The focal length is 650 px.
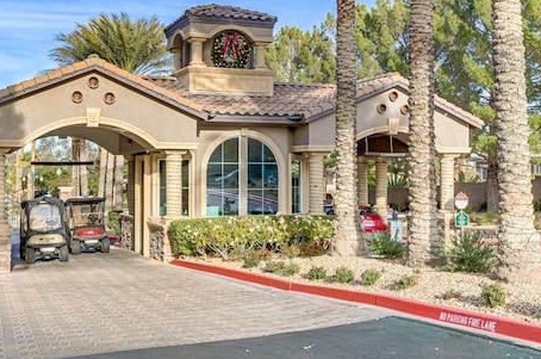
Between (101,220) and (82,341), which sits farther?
(101,220)

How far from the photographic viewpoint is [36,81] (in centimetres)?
1581

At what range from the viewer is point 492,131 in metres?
31.0

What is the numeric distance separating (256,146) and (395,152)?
645 cm

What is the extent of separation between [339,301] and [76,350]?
493cm

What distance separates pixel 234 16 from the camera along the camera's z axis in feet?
69.0

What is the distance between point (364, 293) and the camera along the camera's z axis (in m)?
11.2

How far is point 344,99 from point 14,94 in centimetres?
796

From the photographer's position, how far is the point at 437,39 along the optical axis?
31.4 metres

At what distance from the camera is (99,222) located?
69.7 ft

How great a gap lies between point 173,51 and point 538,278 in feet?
51.2

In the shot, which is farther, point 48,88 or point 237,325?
point 48,88

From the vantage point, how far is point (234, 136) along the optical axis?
19.1 m

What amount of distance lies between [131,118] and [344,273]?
7.88m

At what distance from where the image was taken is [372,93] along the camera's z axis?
19601 mm

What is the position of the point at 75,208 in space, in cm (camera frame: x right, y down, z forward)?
(-642, 94, 2118)

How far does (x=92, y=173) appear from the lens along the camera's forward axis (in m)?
49.2

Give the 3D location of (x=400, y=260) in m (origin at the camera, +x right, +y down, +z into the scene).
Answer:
(2.85, 1.77, 14.31)

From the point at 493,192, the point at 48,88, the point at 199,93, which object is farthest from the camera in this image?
the point at 493,192

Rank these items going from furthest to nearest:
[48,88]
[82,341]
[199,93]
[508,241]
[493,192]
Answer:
[493,192]
[199,93]
[48,88]
[508,241]
[82,341]

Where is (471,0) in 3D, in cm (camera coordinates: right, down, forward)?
(926, -825, 2989)

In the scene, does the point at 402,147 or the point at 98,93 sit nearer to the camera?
the point at 98,93

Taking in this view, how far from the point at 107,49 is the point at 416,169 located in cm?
2194
